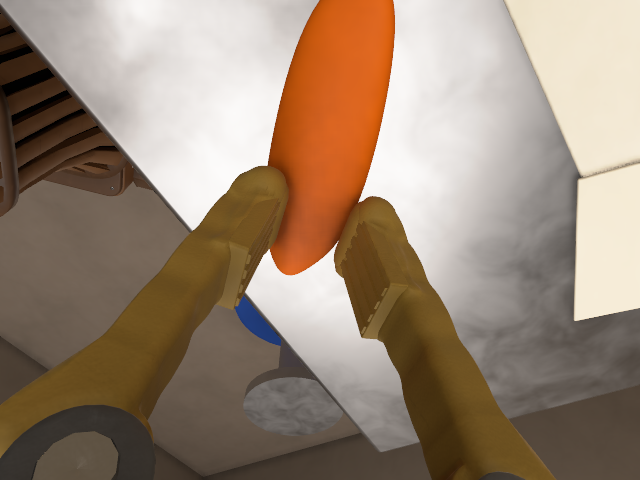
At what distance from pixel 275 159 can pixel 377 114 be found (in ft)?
0.114

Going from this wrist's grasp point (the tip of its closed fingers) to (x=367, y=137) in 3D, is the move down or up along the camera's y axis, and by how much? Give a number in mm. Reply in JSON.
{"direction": "up", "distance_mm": 23}

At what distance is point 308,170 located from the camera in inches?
4.69

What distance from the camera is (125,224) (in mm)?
1220

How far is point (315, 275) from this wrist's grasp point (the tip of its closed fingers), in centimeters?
21.8

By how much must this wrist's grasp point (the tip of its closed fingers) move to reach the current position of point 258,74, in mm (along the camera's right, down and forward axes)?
(-37, -99, 119)

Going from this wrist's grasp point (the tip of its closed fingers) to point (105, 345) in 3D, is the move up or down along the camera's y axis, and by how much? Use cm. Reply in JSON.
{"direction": "down", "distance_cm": 2.4}

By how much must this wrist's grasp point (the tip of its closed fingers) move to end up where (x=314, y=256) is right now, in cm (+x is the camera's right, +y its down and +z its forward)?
(0.1, 1.3, 0.5)

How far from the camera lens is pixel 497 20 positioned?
0.780 feet

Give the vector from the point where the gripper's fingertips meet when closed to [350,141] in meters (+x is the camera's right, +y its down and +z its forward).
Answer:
(0.011, -0.022, -0.021)

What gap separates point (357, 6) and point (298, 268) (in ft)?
0.272

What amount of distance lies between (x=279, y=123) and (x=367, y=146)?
0.091 feet

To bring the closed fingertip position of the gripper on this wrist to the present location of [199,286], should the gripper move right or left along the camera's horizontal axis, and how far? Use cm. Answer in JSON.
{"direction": "left", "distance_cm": 2.3}

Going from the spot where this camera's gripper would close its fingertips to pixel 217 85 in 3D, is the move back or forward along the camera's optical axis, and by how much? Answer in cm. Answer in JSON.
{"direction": "forward", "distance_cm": 12.3}

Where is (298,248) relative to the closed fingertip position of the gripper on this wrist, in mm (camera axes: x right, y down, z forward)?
(-5, 10, 0)

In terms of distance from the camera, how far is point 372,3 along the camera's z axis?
0.101m

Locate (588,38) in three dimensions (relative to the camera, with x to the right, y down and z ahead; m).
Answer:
(0.161, -0.121, 0.240)

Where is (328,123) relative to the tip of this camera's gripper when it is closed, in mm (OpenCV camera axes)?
(5, -26, -23)

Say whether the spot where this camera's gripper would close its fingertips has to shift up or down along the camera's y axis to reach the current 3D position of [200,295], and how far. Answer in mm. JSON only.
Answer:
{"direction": "down", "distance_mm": 19}

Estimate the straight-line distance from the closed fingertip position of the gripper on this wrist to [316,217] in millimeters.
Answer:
8
